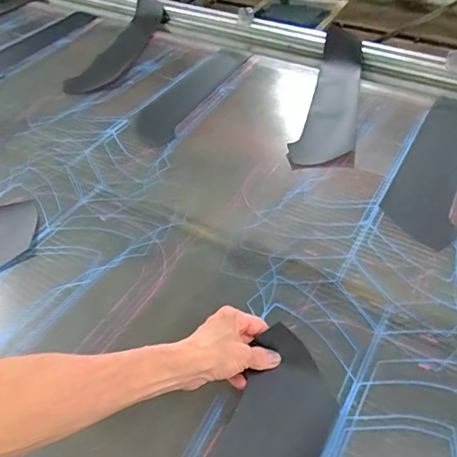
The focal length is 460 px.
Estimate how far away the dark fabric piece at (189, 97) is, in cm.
99.9
